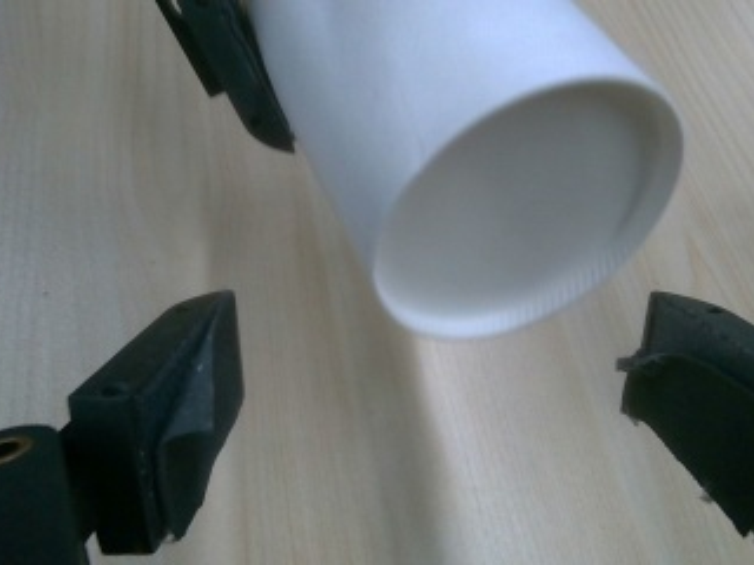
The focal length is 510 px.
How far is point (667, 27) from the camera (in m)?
0.261
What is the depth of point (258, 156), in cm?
19.4
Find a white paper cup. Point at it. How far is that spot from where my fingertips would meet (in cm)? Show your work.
Where the fingertips would meet: pixel (430, 312), depth ≈ 11.2 cm
White paper cup: pixel (465, 114), depth ≈ 6.8 cm
Ahead = object depth - fingertip depth = 6.8 - 11.2 = -4.4 cm
Right of the fingertips ≈ 0.1 cm
Down from the fingertips ≈ -2.9 cm
Total distance = √(ahead² + right² + down²) = √((-4.4)² + 0.1² + (-2.9)²) = 5.3 cm
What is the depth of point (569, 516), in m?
0.161
